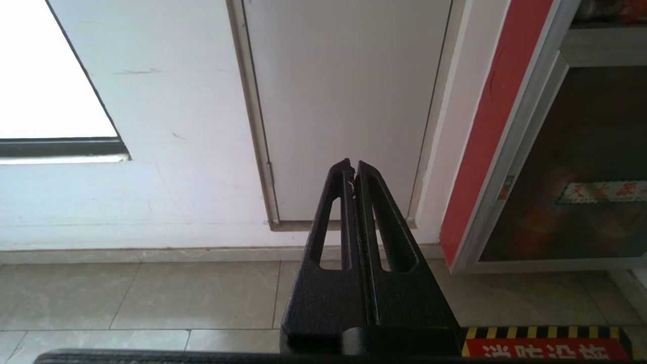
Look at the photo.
the spot at (247, 271) camera distance	1.35 meters
real distance the spot at (448, 153) to the spot at (96, 99)	1.12 meters
the spot at (429, 248) range from camera	1.34 meters
the spot at (631, 321) distance to camera	1.14 meters
